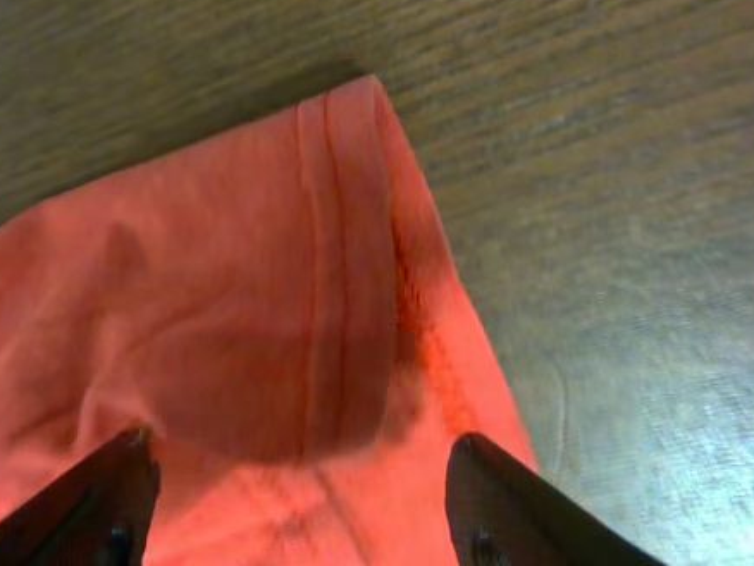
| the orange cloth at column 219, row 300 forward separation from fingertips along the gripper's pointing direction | 26 mm |
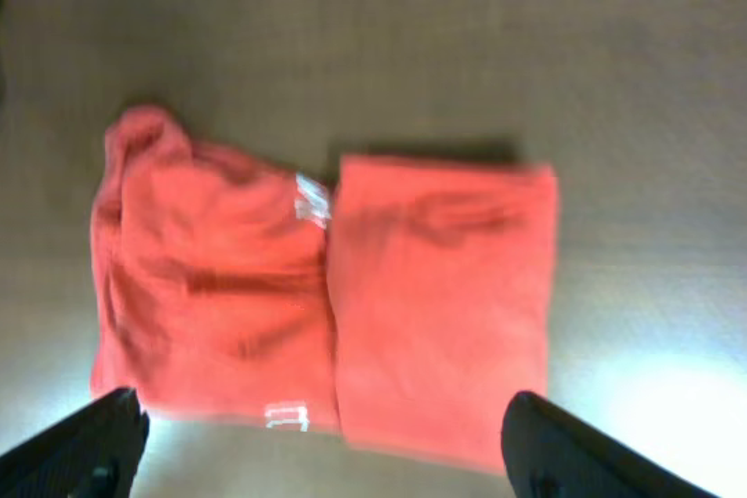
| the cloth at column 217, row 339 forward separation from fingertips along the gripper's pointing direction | 250 mm |
